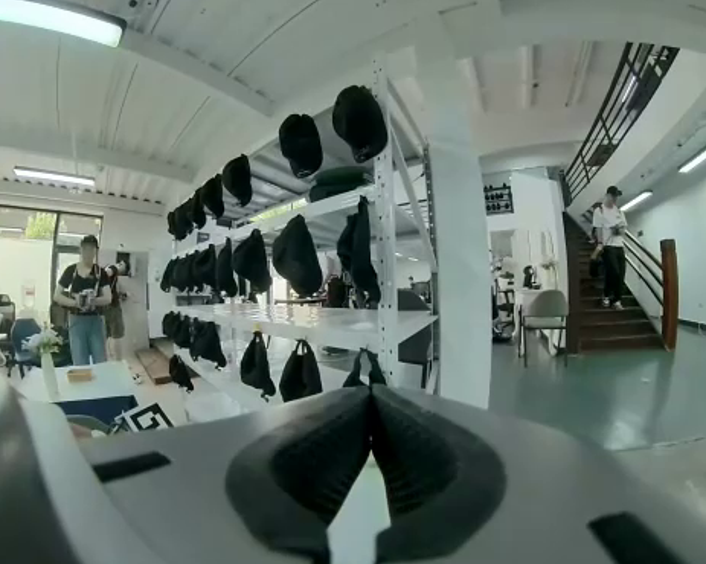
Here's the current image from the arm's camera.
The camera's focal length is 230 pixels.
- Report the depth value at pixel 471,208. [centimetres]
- 84.9 cm
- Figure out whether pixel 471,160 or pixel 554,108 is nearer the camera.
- pixel 471,160
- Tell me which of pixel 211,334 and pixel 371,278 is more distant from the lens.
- pixel 211,334
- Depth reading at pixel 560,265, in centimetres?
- 194.7 cm
